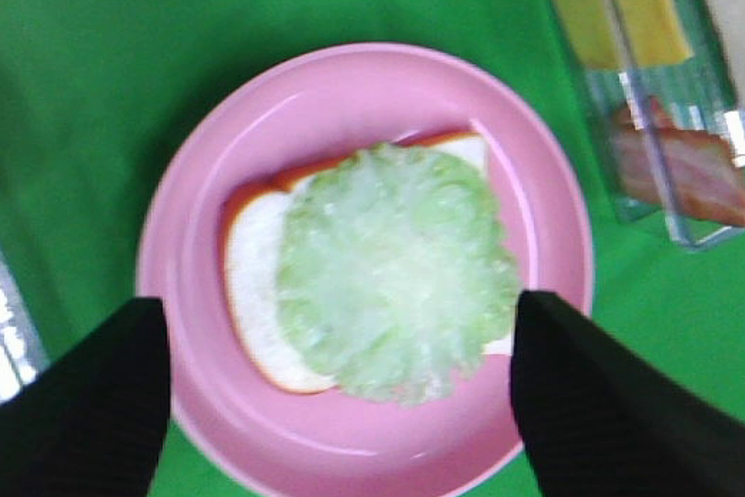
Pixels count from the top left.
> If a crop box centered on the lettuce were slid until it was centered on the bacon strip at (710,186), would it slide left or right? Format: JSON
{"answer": "right"}
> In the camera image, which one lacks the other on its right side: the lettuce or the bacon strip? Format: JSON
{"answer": "the bacon strip"}
